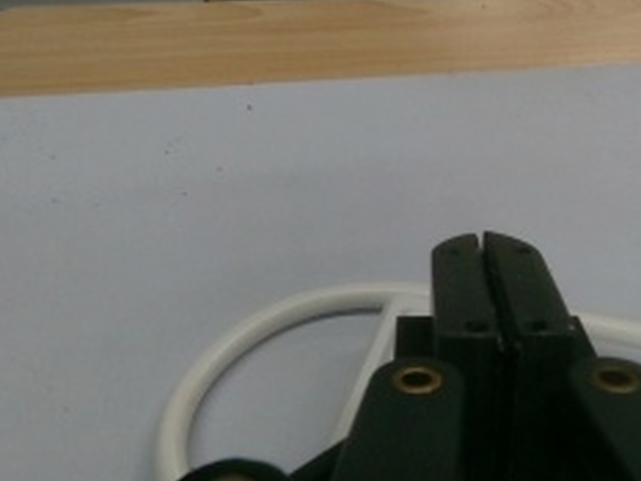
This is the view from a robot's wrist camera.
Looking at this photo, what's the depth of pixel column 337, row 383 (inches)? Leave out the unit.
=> 6.1
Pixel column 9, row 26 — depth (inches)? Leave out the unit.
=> 11.7
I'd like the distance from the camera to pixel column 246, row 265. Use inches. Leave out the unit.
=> 7.1
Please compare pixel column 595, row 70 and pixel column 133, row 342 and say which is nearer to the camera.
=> pixel column 133, row 342
